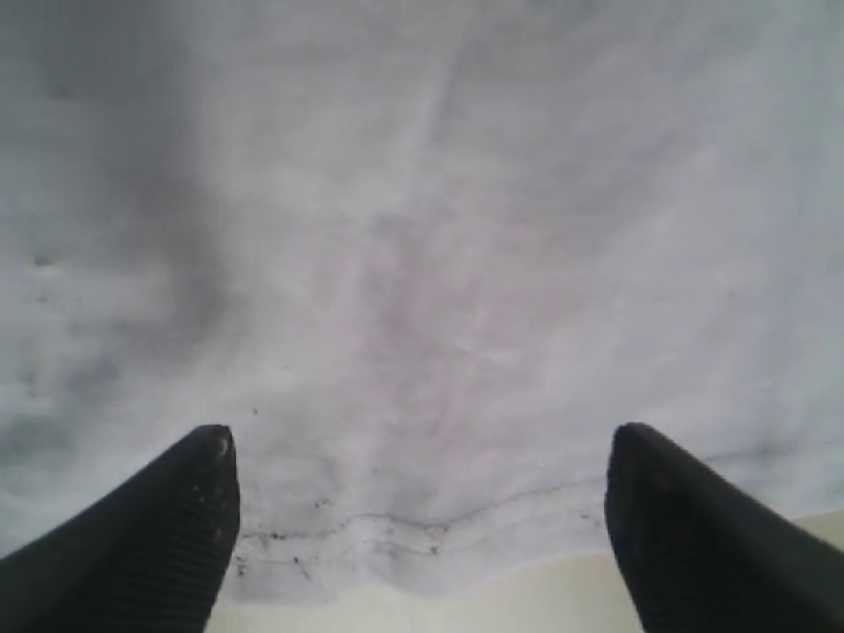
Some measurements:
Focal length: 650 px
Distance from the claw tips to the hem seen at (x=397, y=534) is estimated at 5 centimetres.
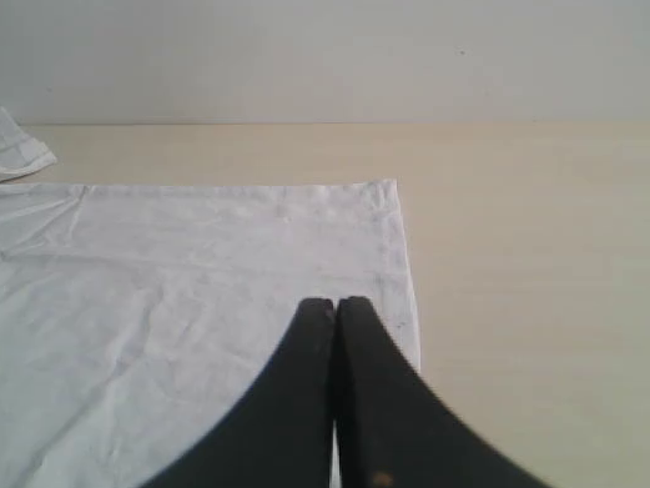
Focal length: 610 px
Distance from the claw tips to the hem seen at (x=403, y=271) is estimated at 33 centimetres.
